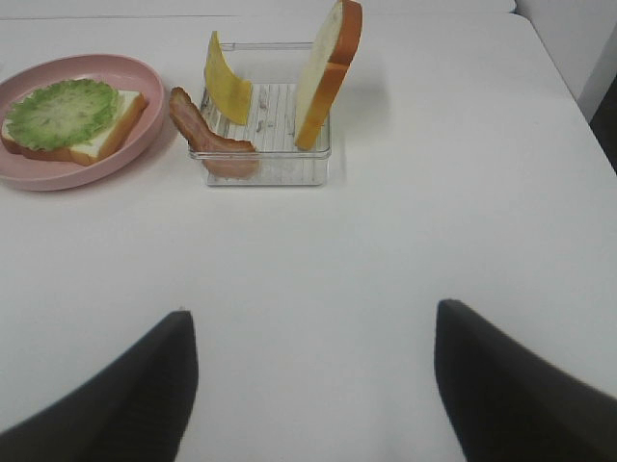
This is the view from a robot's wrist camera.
> Should the end effector go left or right so it's aligned with the slice located at <337, 40>?
Right.
> For the fingers to point straight at the crust located at <339, 62>, how much horizontal and vertical travel is needed?
3.2 cm to the right, 4.7 cm up.
> Measure the sideways offset of the bacon located at <185, 115> from the jaws.
10.3 cm to the left.
> What's the depth to the bacon located at <185, 115>?
Approx. 43.1 cm.
> How far is it, along the gripper's heading, from the fingertips to the slice located at <337, 40>?
Approx. 32.3 cm.
